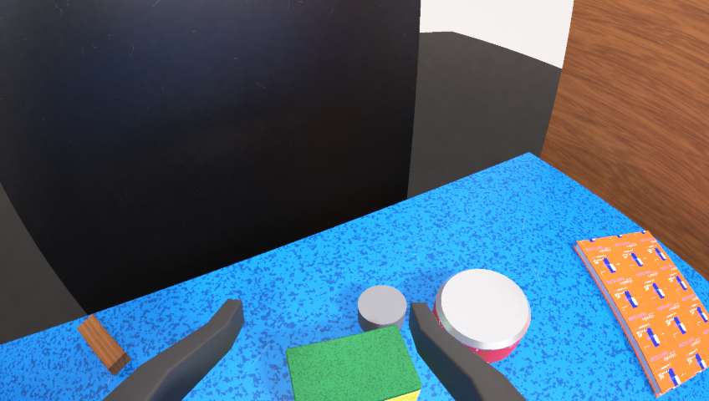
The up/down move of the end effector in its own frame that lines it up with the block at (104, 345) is 9 cm down.
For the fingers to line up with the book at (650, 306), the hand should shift 33 cm to the right.
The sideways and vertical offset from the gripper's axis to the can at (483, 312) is 12 cm to the right and 5 cm down.
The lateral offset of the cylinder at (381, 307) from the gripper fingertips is 4 cm to the right.
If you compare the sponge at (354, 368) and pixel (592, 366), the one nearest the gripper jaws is the sponge at (354, 368).
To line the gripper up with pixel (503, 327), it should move 13 cm to the right and 6 cm down.
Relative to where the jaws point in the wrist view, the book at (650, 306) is 7 cm down.
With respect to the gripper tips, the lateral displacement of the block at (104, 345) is 21 cm to the left.
